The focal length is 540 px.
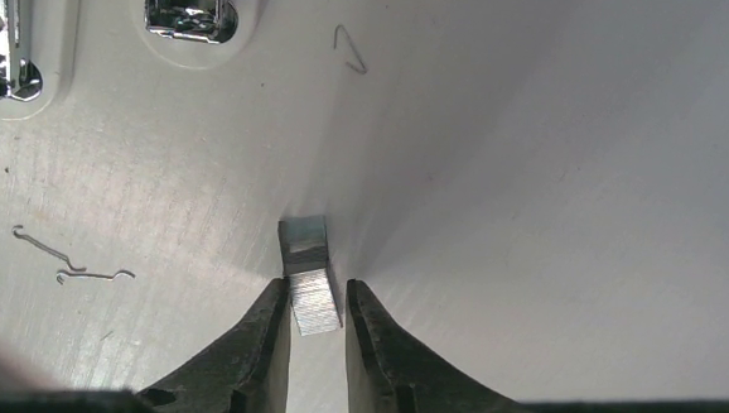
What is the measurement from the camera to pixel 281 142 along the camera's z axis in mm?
136

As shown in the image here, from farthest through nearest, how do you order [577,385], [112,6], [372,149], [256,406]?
[577,385], [372,149], [112,6], [256,406]

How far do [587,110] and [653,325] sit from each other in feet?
0.249

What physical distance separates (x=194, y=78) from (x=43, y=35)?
3.3cm

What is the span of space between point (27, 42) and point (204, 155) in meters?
0.046

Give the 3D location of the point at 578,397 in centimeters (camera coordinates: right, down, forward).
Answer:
(7.0, 6.3, 18.2)

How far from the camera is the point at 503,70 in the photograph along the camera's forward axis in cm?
13.5

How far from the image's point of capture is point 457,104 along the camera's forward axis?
137mm

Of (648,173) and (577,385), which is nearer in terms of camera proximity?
(648,173)

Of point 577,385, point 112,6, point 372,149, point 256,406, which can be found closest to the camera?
point 256,406

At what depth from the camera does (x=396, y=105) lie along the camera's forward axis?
0.135m

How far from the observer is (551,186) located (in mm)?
149

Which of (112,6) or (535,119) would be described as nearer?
(112,6)

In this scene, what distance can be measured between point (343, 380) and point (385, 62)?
0.323ft

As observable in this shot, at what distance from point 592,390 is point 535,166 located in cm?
8.5

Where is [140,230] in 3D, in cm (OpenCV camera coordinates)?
(-6.1, 0.6, 14.2)

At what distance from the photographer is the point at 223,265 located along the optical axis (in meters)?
0.149

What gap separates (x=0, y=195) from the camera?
134 mm

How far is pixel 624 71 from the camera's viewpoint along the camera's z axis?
0.138m

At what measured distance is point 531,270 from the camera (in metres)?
0.159

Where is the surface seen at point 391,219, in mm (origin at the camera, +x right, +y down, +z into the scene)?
(7, 4, 148)

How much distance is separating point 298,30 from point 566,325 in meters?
0.117

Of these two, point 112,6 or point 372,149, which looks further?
point 372,149
